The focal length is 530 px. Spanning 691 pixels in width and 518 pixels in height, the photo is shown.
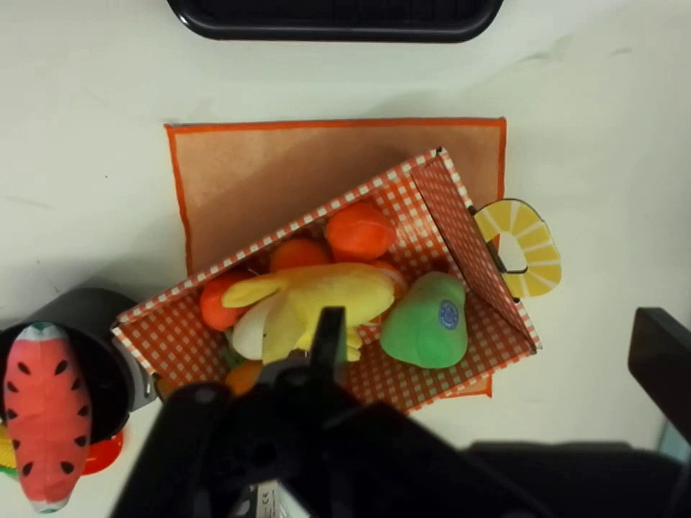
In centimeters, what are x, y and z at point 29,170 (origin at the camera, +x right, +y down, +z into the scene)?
(-25.6, -7.2, 44.9)

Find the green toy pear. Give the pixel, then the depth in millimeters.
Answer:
(426, 324), 391 millimeters

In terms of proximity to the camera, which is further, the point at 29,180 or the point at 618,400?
the point at 618,400

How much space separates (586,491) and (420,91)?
0.38 metres

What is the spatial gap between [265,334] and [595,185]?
31.1 cm

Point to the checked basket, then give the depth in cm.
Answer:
(468,244), 39.8 cm

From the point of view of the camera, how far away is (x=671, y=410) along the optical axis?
0.13 metres

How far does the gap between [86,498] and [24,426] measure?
0.21m

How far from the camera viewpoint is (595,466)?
89 mm

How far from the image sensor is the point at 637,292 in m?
0.49

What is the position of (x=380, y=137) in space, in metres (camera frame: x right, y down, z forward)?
(0.029, -0.100, 0.434)

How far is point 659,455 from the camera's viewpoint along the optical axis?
0.300 ft

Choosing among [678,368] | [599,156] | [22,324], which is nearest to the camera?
[678,368]

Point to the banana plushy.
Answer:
(350, 283)

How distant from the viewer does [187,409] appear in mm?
106

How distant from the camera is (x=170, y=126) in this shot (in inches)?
16.96

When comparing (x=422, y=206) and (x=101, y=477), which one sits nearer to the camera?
(x=422, y=206)

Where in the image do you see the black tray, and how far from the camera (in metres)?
(337,32), 0.387 metres

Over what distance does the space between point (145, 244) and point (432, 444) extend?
42.8cm

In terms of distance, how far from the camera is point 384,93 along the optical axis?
0.42 meters

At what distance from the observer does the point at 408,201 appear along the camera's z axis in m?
0.44
